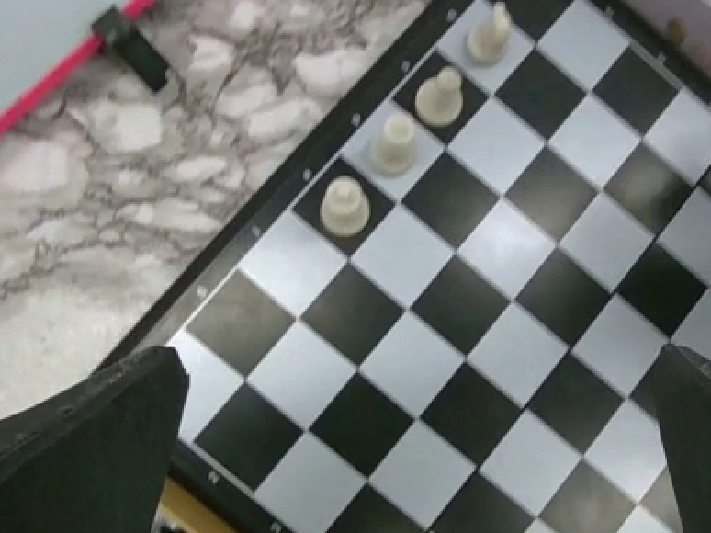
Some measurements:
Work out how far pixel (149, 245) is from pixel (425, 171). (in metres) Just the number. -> 0.119
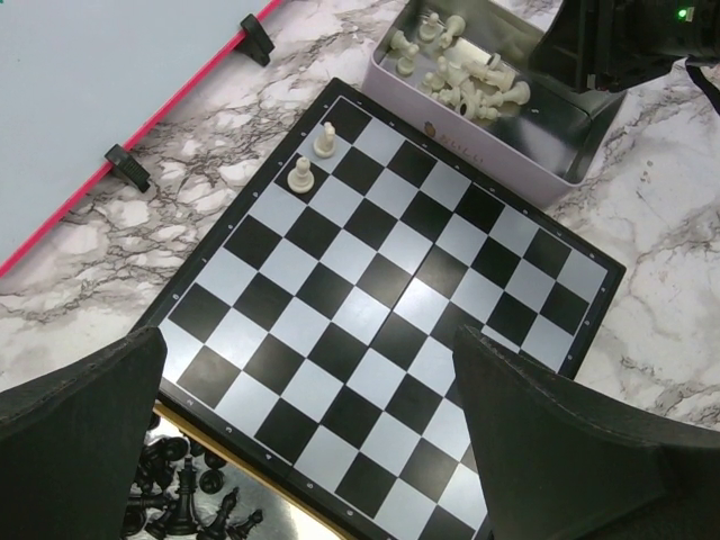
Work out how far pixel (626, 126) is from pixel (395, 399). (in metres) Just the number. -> 0.334
